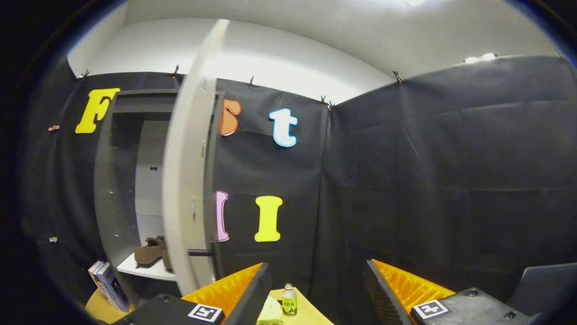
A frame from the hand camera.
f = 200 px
> how about the spot at 310,298, is it farther than 2200 mm from the camera
no
> how about the spot at 420,230, is it farther than 360 mm from the camera
yes
> how about the spot at 276,79, is it farther than 900 mm from the camera
yes
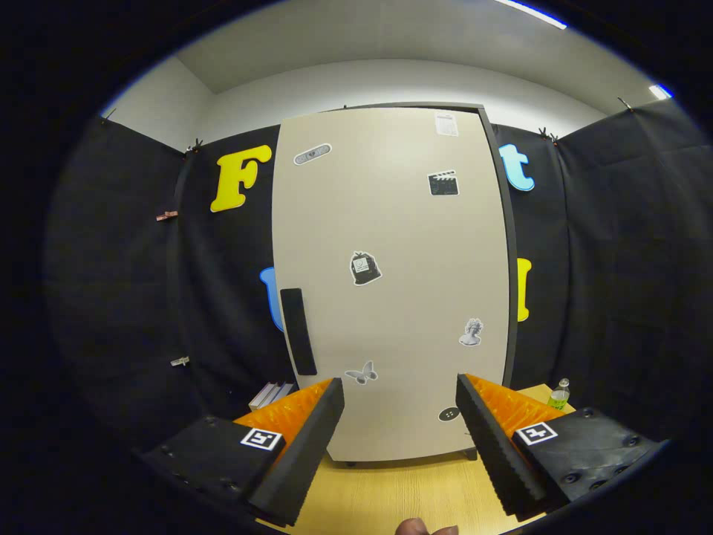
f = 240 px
> how about the spot at 549,426, is it farther than 30 mm from the camera
yes
> how about the spot at 298,406, is it farther than 40 mm from the camera
yes
> how about the spot at 307,105, is it farther than 550 mm from the camera
yes
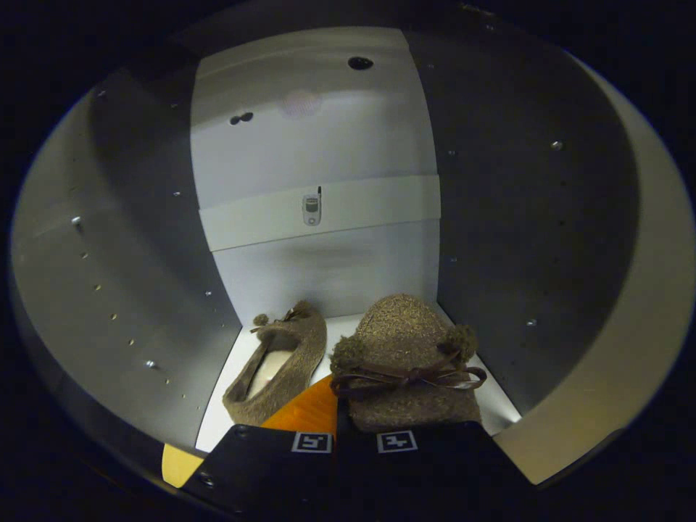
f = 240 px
> how about the spot at 524,193, is it farther than 300 mm from the camera
no
> how about the spot at 280,222, is it farther than 600 mm from the camera
no
> how about the spot at 282,183, is it farther than 200 mm from the camera
yes
